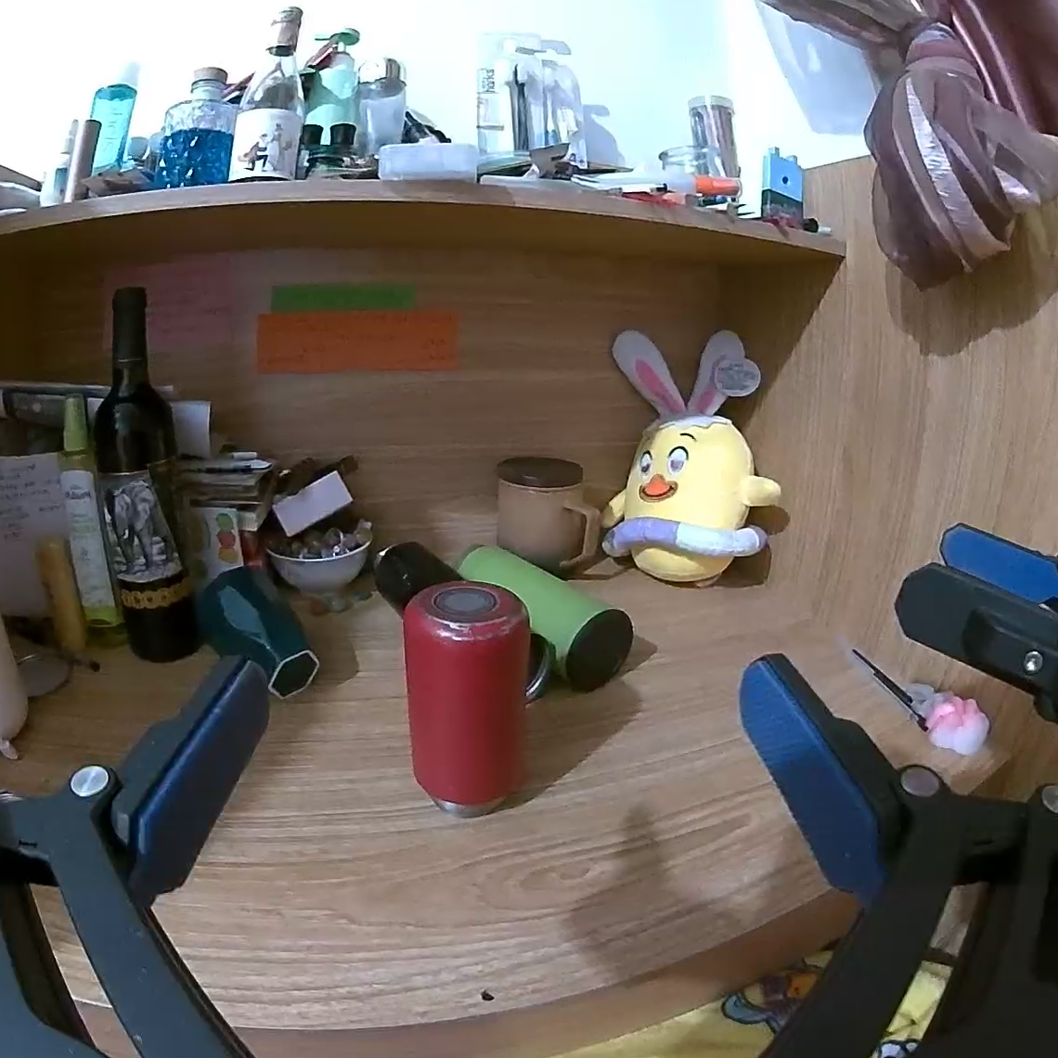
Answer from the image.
Q1. With zero at the image's left edge, would a horizontal ruler reading at the red cup near 470,697 exceed one at the teal cup near 261,632?
Options: no | yes
A1. yes

Q2. A box must be placed so both the teal cup near 261,632 and the tan mug are to its left in the image. Which one should it sit just beside, the tan mug or the teal cup near 261,632?
Options: the teal cup | the tan mug
A2. the tan mug

Q3. If the wine bottle near 140,493 got shoved away from the green bottle near 548,613, would it move to the right from the camera's view?
Options: yes | no
A3. no

Q4. To decrease the gap between the green bottle near 548,613 and the wine bottle near 140,493 by moving only the green bottle near 548,613, do I sweep it left or right in the image?
Options: right | left
A4. left

Q5. Viewed upside down, would the yellow plush chick look lower in the photo than the red cup near 470,697?
Options: yes | no
A5. yes

Q6. After rotating the photo 90 degrees counterclockwise, is the yellow plush chick higher or lower than the red cup near 470,697?
Options: lower | higher
A6. higher

